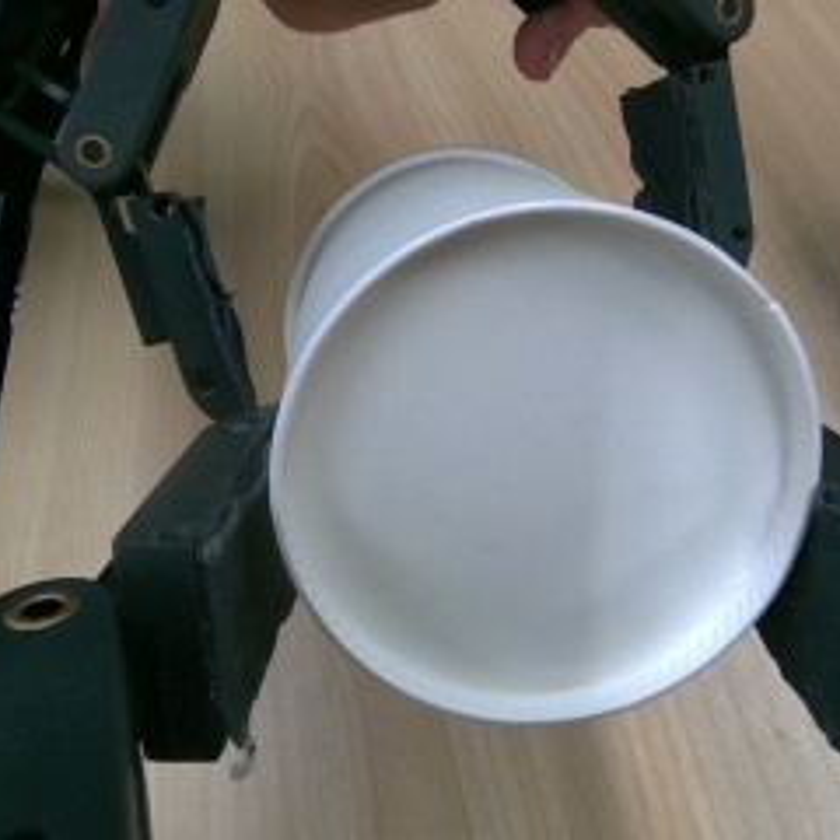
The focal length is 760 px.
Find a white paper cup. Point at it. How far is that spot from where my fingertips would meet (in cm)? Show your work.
Where the fingertips would meet: pixel (506, 463), depth ~ 11.2 cm
White paper cup: pixel (547, 428), depth ~ 7.3 cm
Ahead = object depth - fingertip depth = 7.3 - 11.2 = -3.9 cm
Right of the fingertips ~ 0.1 cm
Down from the fingertips ~ -0.6 cm
Total distance = sqrt(ahead**2 + right**2 + down**2) = sqrt((-3.9)**2 + 0.1**2 + (-0.6)**2) = 3.9 cm
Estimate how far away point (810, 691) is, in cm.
7.9
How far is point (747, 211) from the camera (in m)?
0.135
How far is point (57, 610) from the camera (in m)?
0.067
